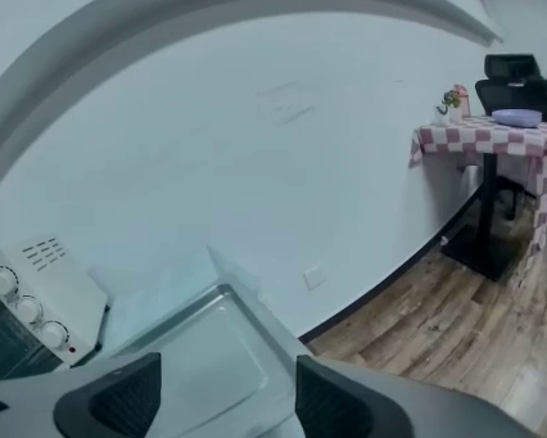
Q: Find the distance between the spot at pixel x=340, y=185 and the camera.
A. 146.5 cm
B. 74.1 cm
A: B. 74.1 cm
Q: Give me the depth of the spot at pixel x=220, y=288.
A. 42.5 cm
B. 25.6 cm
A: B. 25.6 cm
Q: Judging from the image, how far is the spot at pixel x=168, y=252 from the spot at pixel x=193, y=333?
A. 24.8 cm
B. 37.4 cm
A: B. 37.4 cm
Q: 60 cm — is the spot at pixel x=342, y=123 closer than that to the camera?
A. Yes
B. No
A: B. No
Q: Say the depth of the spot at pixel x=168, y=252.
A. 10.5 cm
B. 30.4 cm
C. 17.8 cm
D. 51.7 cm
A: D. 51.7 cm
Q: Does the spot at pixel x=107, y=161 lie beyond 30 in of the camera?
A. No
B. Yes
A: A. No
